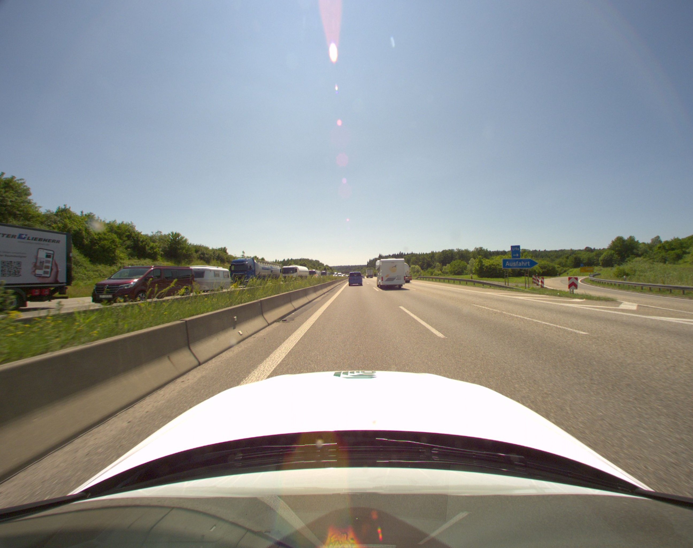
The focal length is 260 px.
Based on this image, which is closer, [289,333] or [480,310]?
[289,333]

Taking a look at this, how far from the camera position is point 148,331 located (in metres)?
3.63

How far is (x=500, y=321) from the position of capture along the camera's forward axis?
7.89 metres

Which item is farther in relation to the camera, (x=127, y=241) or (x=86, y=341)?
(x=127, y=241)

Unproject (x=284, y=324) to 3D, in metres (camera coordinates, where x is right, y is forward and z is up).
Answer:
(-2.08, 8.06, -1.59)

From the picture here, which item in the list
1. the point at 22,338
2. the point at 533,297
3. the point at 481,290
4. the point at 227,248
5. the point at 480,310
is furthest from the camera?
the point at 227,248

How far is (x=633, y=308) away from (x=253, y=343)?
14166 mm

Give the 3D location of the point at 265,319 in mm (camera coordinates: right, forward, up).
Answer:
(-2620, 7901, -1401)

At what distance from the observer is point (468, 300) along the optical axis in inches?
535

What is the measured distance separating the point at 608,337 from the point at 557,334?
938 millimetres

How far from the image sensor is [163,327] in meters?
3.95

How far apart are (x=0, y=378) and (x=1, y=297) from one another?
1.66 m

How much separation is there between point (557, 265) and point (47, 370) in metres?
102

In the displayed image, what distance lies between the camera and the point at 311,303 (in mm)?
14203

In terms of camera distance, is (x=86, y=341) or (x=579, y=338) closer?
(x=86, y=341)

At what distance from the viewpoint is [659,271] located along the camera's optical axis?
38.3m

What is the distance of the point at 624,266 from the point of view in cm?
4584

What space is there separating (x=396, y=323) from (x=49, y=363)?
6.82 m

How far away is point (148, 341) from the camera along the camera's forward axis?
3596mm

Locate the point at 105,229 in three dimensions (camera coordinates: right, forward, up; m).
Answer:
(-32.01, 33.79, 5.53)

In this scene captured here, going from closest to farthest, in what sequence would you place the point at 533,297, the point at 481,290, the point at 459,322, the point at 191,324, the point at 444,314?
the point at 191,324, the point at 459,322, the point at 444,314, the point at 533,297, the point at 481,290

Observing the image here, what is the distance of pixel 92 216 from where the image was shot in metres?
32.5

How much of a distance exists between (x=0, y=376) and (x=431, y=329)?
699cm
